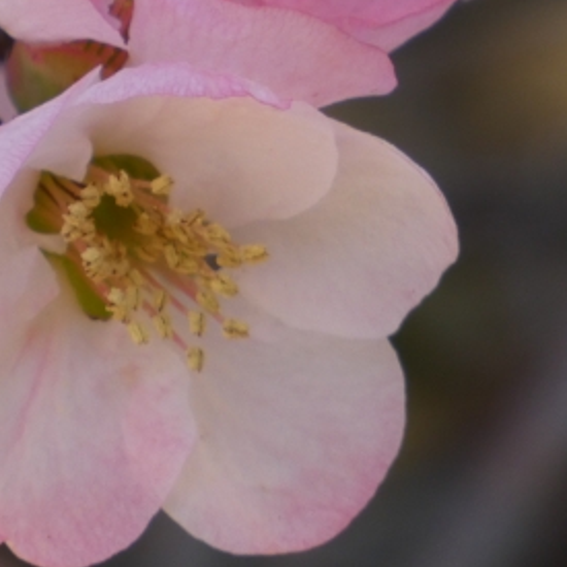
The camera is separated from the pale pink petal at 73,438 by fourteen centimetres.
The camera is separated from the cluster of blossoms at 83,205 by fourteen centimetres.
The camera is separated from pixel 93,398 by fourteen centimetres.
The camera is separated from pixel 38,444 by fourteen centimetres.
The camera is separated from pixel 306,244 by fourteen centimetres.
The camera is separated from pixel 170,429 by fourteen centimetres.
